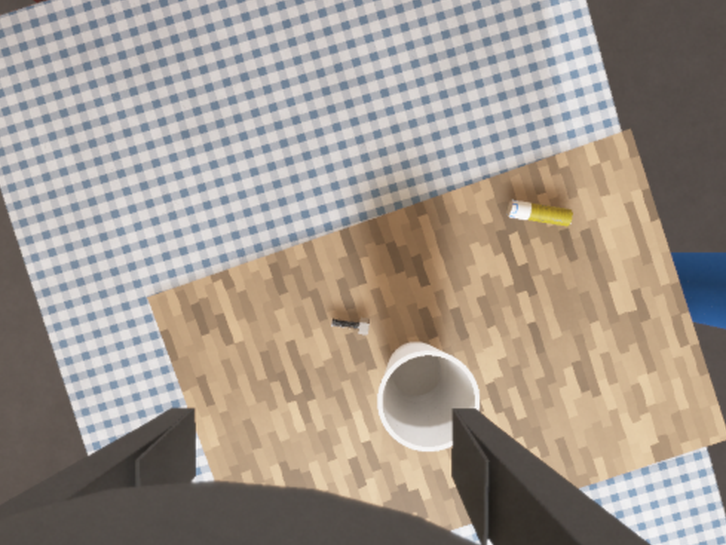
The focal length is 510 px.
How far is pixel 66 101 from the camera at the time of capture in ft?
1.424

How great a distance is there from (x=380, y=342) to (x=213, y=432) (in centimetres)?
16.6

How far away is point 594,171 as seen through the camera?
0.429 meters

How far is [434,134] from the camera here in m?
0.432

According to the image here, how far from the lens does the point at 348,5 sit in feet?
1.405

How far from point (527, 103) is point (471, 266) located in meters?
0.145

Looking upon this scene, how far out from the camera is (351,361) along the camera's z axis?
0.438 meters

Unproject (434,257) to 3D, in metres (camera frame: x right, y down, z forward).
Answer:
(0.061, -0.012, 0.433)

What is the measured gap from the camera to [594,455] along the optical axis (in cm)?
43.9

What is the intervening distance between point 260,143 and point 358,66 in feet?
0.343

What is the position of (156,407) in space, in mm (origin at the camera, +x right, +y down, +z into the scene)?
(-180, 118, 443)

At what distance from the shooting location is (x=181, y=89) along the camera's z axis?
432 mm

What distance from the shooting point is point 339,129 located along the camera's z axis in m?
0.432

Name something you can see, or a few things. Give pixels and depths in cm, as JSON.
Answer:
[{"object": "battery", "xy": [539, 213], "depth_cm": 41.7}, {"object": "cup", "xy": [423, 395], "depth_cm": 43.1}, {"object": "bolt", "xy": [348, 324], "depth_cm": 42.7}]

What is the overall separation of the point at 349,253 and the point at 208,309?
0.130 m
